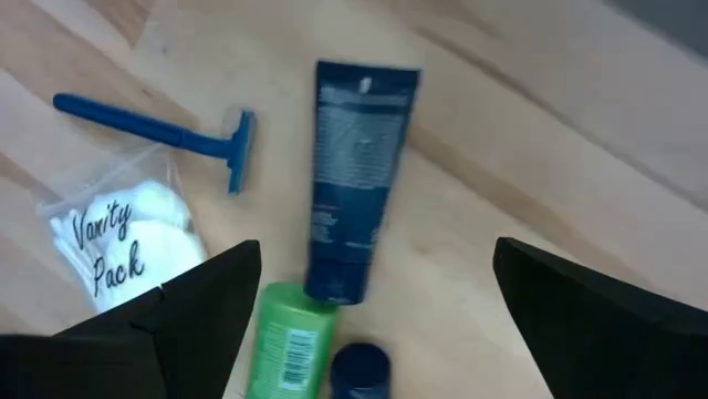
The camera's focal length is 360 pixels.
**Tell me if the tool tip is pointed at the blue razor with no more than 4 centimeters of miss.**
No.

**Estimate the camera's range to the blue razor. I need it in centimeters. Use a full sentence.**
Seen from the camera, the blue razor lies at a depth of 16.8 centimeters.

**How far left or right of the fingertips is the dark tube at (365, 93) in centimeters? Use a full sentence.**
For the fingers to line up with the dark tube, the hand should shift 0.5 centimeters to the left.

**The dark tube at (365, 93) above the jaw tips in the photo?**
Yes.

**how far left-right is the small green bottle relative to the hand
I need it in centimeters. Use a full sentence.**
To be in line with the small green bottle, the fingertips should slide 3.6 centimeters to the left.

